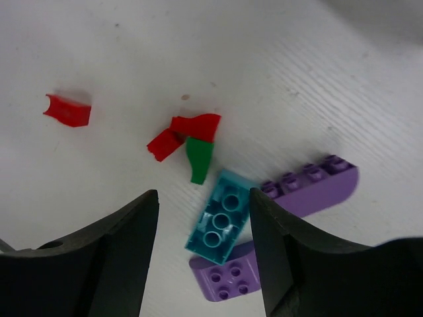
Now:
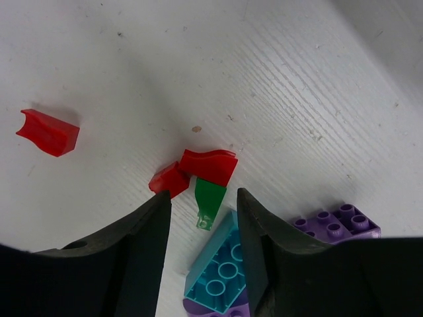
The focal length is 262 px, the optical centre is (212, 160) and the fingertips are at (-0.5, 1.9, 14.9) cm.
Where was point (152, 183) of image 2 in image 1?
[150, 146]
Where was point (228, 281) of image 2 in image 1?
[223, 232]
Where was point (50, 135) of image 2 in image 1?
[69, 111]
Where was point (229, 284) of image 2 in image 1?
[224, 235]
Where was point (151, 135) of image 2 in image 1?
[148, 105]
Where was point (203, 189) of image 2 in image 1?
[194, 147]
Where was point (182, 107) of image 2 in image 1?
[172, 80]
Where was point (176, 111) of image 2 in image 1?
[166, 83]
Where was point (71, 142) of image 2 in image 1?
[85, 118]
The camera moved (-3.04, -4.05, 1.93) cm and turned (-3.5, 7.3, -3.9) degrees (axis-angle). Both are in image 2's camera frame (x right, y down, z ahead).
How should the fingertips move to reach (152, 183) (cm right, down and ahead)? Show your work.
In image 1: (150, 146)
Lens distortion: small
Corrected for the turn = (150, 146) rotated by (3.5, -7.3, 3.9) degrees = (115, 123)
Parallax in y = 123 − 183 = -60 px
Pixels from centre = 123 − 160 = -37 px
Depth = (focal length × move down − pixels from centre × move ahead) ÷ parallax = (262 × (-4.05) − (-37) × 1.93) ÷ (-60) = (-1061.1 − (-71.41)) ÷ (-60) = -989.69 ÷ (-60) = 16.5 cm
Right of the camera = (x − centre x) × depth ÷ focal length = (152 − 212) × 16.5 ÷ 262 = -3.8 cm
Down from the camera = (y − centre y) × depth ÷ focal length = (183 − 160) × 16.5 ÷ 262 = 1.4 cm
From the fingertips = (right, down, depth) − fingertips = (-3.8, 1.4, 16.5) − (-0.5, 1.9, 14.9) = (-3.3, -0.5, 1.6) cm
Is that point where the fingertips would close? maybe
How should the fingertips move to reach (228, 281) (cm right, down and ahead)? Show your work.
In image 1: (223, 232)
Lens distortion: small
Corrected for the turn = (223, 232) rotated by (3.5, -7.3, 3.9) degrees = (185, 215)
Parallax in y = 215 − 281 = -66 px
Pixels from centre = 215 − 160 = 55 px
Depth = (focal length × move down − pixels from centre × move ahead) ÷ parallax = (262 × (-4.05) − 55 × 1.93) ÷ (-66) = (-1061.1 − 106.15) ÷ (-66) = -1167.25 ÷ (-66) = 17.7 cm
Right of the camera = (x − centre x) × depth ÷ focal length = (228 − 212) × 17.7 ÷ 262 = 1.1 cm
Down from the camera = (y − centre y) × depth ÷ focal length = (281 − 160) × 17.7 ÷ 262 = 8.2 cm
From the fingertips = (right, down, depth) − fingertips = (1.1, 8.2, 17.7) − (-0.5, 1.9, 14.9) = (1.6, 6.3, 2.8) cm
Is that point where the fingertips would close? no
